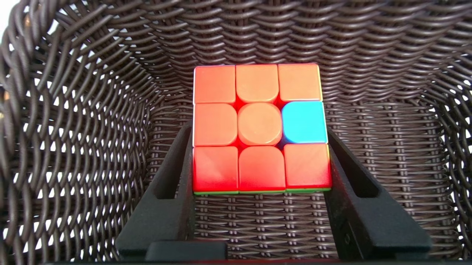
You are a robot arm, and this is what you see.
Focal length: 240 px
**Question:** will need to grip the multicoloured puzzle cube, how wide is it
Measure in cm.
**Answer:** Looks like 5.9 cm.

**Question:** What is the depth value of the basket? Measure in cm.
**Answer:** It's about 14.6 cm away.

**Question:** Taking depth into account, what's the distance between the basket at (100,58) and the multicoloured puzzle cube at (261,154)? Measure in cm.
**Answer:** Around 11.8 cm.

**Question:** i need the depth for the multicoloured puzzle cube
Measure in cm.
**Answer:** Depth: 10.2 cm.

